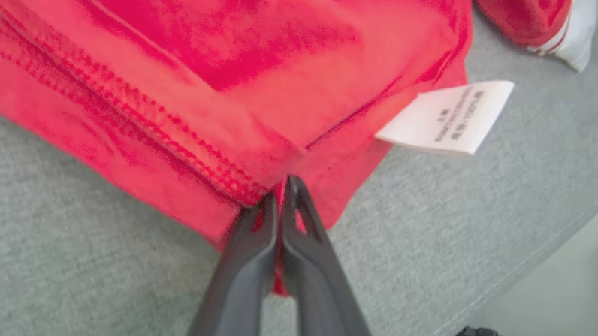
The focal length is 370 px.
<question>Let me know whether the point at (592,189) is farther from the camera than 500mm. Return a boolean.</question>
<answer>False</answer>
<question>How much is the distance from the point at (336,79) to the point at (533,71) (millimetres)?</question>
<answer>About 157mm</answer>
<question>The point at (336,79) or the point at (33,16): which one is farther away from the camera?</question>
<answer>The point at (336,79)</answer>
